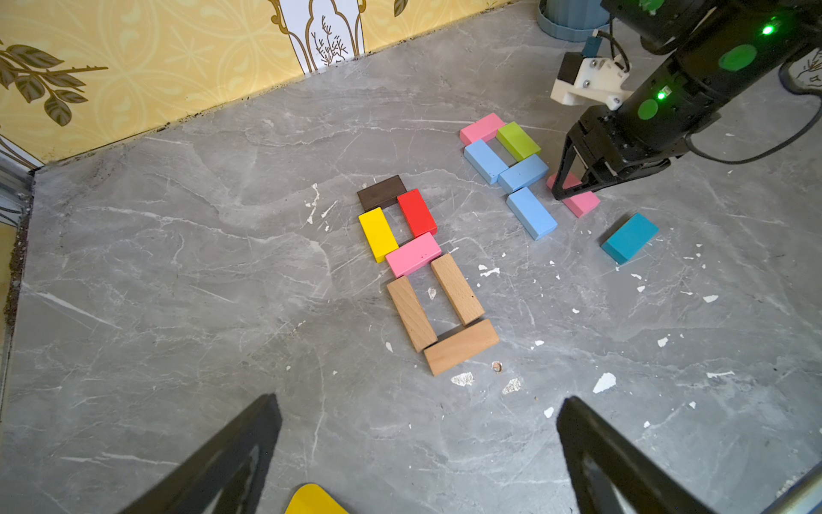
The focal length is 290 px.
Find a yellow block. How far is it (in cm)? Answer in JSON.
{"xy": [372, 220], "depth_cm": 35.3}
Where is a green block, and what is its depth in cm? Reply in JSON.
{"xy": [512, 136], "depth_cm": 39.6}
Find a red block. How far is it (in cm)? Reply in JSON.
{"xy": [412, 204], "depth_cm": 35.9}
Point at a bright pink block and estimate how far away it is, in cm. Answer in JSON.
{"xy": [580, 202], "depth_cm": 34.8}
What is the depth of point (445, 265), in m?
0.323
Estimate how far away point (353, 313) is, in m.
0.320
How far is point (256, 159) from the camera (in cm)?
42.2
